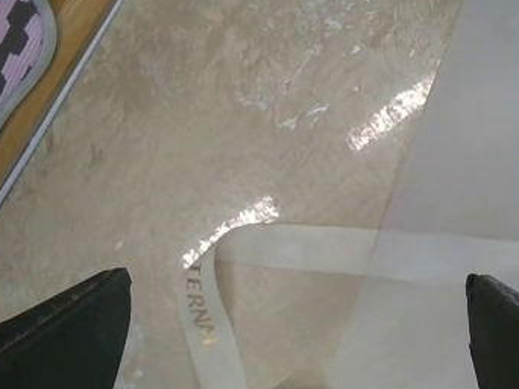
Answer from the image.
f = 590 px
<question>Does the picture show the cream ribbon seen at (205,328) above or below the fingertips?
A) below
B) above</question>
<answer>A) below</answer>
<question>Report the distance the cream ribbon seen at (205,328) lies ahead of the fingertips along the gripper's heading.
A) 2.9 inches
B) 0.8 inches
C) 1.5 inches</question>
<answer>A) 2.9 inches</answer>
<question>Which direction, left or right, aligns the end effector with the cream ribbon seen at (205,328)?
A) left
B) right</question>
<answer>A) left</answer>
